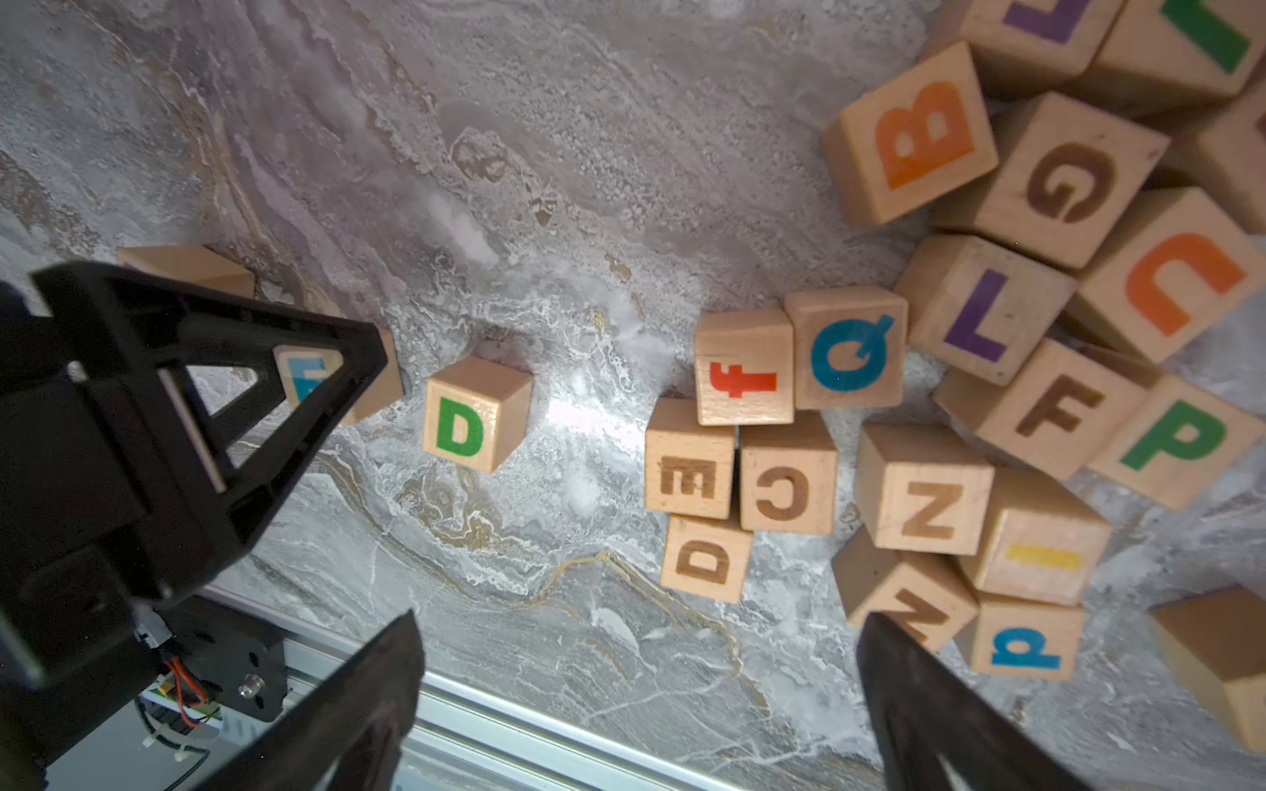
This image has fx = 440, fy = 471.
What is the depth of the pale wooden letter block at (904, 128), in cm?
10.4
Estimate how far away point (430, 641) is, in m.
0.24
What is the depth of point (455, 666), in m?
0.25
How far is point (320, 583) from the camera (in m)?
0.25
